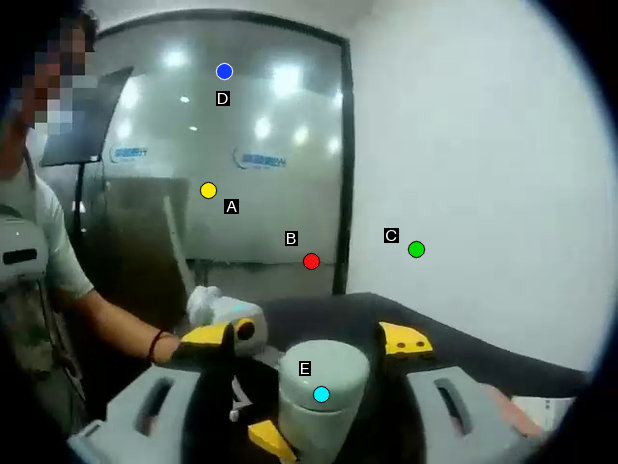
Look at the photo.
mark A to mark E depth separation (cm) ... 70.2
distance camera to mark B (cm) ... 99.7
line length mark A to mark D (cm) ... 65.3
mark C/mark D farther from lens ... mark D
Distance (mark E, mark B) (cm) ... 91.0
